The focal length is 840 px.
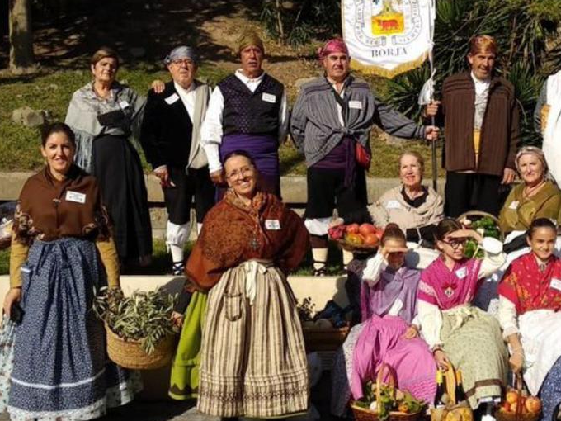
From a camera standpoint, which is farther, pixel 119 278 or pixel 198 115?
pixel 198 115

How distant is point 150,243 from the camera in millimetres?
6000

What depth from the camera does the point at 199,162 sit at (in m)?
5.94

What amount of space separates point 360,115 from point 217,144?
0.99 m

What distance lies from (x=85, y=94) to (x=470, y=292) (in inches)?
114

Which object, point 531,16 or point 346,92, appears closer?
point 346,92

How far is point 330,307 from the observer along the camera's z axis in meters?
5.23

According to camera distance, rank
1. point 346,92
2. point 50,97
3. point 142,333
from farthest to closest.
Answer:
point 50,97
point 346,92
point 142,333

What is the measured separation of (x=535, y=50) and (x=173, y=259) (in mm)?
5706

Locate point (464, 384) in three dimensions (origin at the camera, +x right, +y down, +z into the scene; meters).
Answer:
(0.98, 0.92, 4.47)

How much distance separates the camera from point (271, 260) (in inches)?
166

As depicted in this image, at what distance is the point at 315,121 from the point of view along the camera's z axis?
18.7 ft

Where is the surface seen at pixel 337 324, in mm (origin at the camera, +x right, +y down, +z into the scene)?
(345, 679, 5056)

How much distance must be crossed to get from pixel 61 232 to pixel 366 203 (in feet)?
7.74

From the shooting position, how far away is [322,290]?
5.57 meters

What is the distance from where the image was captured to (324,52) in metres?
5.75

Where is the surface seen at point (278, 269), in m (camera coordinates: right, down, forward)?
(-0.01, 0.30, 4.24)

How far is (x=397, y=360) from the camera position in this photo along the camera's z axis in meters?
4.59

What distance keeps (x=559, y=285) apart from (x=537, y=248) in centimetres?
24

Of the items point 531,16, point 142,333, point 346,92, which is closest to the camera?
point 142,333

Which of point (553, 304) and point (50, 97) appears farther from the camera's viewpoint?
point (50, 97)

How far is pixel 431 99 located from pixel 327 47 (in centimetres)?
84

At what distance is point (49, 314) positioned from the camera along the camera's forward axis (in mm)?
4285
